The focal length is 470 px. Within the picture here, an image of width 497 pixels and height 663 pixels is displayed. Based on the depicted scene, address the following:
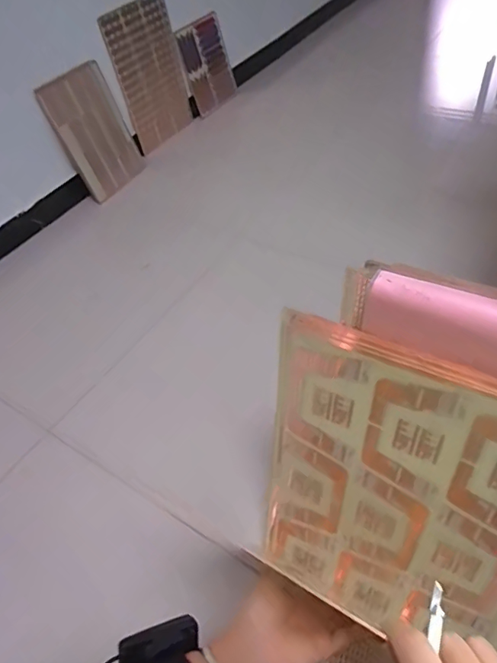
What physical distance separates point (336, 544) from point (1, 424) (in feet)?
3.520

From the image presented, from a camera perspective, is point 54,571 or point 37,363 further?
point 37,363

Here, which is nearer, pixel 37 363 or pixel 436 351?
pixel 436 351

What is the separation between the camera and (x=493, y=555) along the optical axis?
0.555m

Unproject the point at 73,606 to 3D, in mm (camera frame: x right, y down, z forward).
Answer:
(-443, 696, 1191)

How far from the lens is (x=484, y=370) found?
0.465m

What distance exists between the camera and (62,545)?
119.3 cm

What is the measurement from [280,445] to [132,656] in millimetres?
329

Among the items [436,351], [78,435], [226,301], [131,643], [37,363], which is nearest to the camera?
[131,643]

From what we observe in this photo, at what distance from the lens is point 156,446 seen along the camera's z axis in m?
1.276

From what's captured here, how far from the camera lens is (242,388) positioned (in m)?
1.392

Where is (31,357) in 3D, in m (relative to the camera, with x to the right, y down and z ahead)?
(-0.741, 0.087, 1.608)

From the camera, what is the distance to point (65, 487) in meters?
1.182

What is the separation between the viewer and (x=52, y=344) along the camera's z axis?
1.638 meters

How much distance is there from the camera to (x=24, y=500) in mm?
1151

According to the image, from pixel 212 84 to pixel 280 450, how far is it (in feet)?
6.057

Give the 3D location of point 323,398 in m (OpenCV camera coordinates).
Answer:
(0.093, 0.084, 0.583)

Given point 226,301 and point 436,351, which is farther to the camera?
point 226,301

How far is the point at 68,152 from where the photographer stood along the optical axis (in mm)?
1544

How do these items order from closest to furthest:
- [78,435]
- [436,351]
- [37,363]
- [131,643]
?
[131,643]
[436,351]
[78,435]
[37,363]

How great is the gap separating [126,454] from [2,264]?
769 mm

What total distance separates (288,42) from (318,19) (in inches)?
12.01

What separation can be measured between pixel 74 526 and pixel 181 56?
5.658 feet
